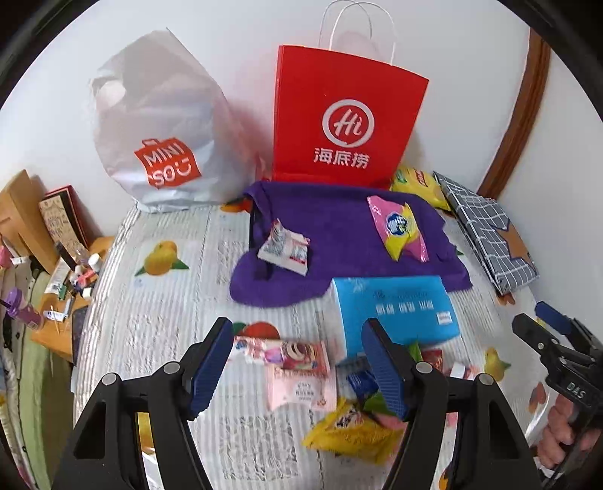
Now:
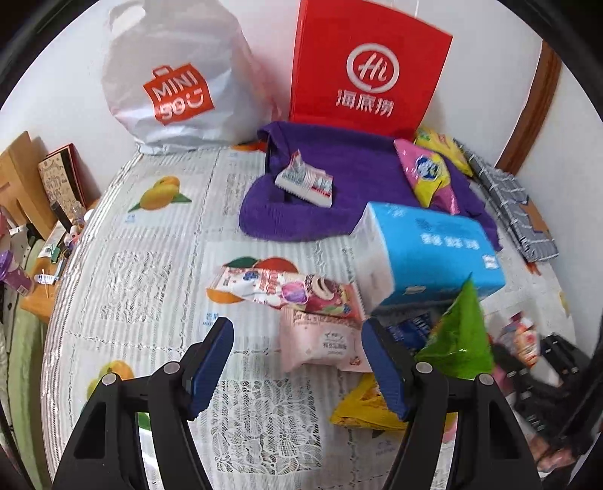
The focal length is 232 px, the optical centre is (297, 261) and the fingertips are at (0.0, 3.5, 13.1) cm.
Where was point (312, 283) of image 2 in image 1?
[287, 348]
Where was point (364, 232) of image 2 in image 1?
[330, 302]
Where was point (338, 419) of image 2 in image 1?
[308, 443]
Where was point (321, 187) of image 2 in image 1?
[297, 257]
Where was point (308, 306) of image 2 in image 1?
[285, 365]
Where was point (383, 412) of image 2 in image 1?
[340, 440]
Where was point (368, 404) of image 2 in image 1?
[328, 434]
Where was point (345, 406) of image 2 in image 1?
[313, 434]
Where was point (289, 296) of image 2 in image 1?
[270, 359]
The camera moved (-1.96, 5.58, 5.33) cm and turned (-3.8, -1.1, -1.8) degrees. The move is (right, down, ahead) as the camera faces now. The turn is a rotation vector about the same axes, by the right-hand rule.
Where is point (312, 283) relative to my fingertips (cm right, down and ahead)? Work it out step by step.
Same point in image 1: (287, 348)
Lens distortion: too large to triangulate
Depth by eye ≈ 17.6 cm
Right of the camera = (x − centre x) × depth ÷ focal length = (312 − 297) × 17.6 ÷ 232 = 1.1 cm
Down from the camera = (y − centre y) × depth ÷ focal length = (283 − 261) × 17.6 ÷ 232 = 1.7 cm
From the fingertips = (right, down, depth) − fingertips = (1.1, 1.7, 17.6) − (0.0, 3.5, 13.1) = (1.1, -1.8, 4.5) cm
Is that point where the fingertips would close? no
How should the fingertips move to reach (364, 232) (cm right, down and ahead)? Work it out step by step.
Same point in image 1: (330, 302)
Lens distortion: small
With the camera's turn undone = (330, 302) rotated by (3.8, 1.1, 1.8) degrees = (333, 287)
Shift in y = 287 − 232 = 55 px
Pixels from centre = 287 − 261 = 26 px
Depth = (focal length × move down − pixels from centre × move ahead) ÷ shift = (232 × 5.58 − 26 × 5.33) ÷ 55 = (1294.56 − 138.58) ÷ 55 = 1155.98 ÷ 55 = 21.0 cm
Right of the camera ≈ 6.2 cm
Down from the camera ≈ -2.7 cm
From the fingertips = (right, down, depth) − fingertips = (6.2, -2.7, 21.0) − (0.0, 3.5, 13.1) = (6.2, -6.2, 7.9) cm
Is that point where the fingertips would close? no
